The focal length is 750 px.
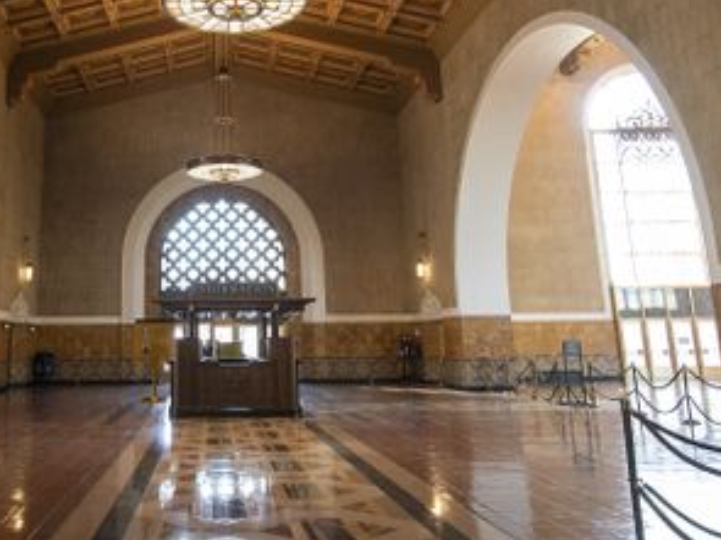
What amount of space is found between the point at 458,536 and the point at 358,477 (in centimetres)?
174

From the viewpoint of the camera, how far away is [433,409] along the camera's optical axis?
37.4ft

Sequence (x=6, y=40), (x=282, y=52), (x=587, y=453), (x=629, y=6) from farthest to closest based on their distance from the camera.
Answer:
1. (x=282, y=52)
2. (x=6, y=40)
3. (x=629, y=6)
4. (x=587, y=453)

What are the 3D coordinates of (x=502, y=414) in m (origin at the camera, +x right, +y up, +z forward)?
(1.72, -1.80, 10.75)

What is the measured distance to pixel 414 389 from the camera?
51.7 feet

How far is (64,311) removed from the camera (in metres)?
16.8

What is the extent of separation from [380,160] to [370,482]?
534 inches

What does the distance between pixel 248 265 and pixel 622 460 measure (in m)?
12.5

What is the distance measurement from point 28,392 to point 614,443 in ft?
36.9

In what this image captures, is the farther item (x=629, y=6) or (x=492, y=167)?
(x=492, y=167)

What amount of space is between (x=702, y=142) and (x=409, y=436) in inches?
163

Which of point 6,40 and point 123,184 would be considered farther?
point 123,184

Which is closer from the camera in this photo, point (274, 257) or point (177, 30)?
point (177, 30)

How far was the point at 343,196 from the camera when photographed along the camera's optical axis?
18.4m

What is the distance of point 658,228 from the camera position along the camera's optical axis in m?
17.8

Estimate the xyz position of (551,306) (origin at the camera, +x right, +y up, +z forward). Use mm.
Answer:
(3750, -631, 16888)

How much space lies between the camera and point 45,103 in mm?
16486

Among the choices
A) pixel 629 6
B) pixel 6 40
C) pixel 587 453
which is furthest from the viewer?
pixel 6 40

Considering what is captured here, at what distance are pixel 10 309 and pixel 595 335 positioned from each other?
12.0m

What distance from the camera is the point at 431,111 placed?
16.0m

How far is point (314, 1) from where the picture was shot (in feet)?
46.8

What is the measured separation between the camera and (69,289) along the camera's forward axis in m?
16.8

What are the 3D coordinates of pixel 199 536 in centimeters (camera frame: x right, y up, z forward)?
(-88, -137, 407)
